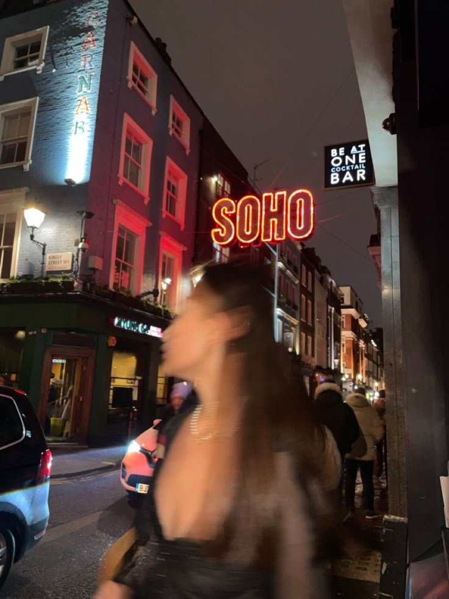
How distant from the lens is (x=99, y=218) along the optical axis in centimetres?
1439

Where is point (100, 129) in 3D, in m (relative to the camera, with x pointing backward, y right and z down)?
(-14.49, -3.94, -5.42)

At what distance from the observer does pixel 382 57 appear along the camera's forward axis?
535 centimetres

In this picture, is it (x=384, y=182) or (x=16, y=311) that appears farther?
(x=16, y=311)

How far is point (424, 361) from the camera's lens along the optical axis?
3.93m

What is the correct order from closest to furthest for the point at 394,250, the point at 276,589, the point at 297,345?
the point at 276,589
the point at 394,250
the point at 297,345

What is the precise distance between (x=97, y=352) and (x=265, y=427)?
13.5m

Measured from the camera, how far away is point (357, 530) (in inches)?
70.6

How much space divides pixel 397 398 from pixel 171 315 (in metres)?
12.6

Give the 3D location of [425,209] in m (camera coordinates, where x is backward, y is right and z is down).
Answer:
(-4.12, 1.82, -0.82)

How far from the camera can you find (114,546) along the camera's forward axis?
1662mm

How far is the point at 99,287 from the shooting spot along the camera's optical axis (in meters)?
13.7

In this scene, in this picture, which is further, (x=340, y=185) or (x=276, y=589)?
(x=340, y=185)

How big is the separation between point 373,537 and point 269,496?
5.72 m

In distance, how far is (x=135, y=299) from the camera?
1544 cm

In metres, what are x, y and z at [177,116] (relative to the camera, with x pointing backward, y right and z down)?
(-19.75, -2.03, -7.92)

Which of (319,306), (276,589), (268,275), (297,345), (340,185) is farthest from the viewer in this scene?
(319,306)

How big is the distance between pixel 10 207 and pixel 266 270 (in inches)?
601

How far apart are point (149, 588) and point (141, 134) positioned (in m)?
17.0

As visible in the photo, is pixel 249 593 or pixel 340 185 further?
pixel 340 185

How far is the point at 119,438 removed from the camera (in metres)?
14.9

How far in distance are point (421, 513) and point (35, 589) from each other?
3519 mm

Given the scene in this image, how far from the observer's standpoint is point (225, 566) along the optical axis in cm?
136
